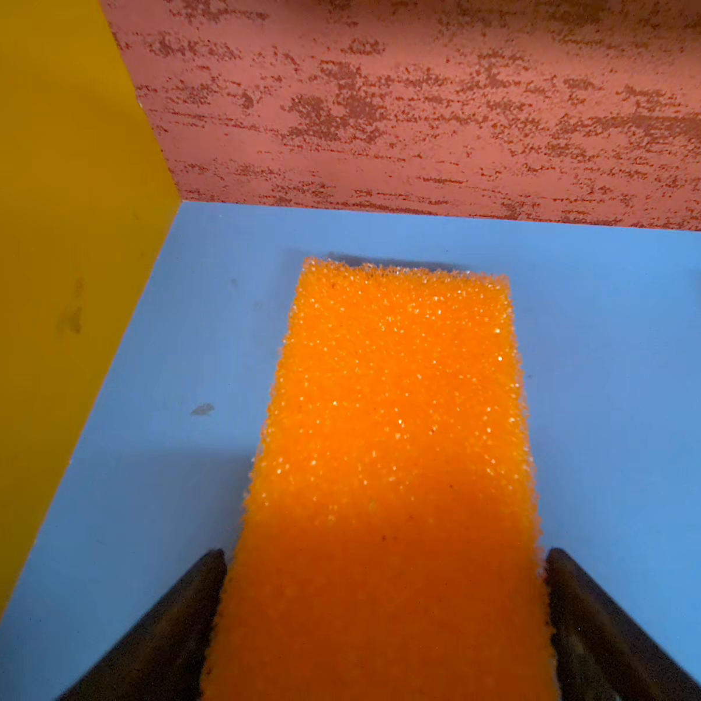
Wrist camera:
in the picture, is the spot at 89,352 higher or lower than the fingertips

Higher

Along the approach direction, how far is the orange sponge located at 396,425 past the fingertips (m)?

0.019

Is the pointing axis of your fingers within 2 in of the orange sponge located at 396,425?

Yes

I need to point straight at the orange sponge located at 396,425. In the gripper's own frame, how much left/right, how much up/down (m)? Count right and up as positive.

0.004, 0.027

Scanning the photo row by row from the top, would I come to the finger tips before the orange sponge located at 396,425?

No

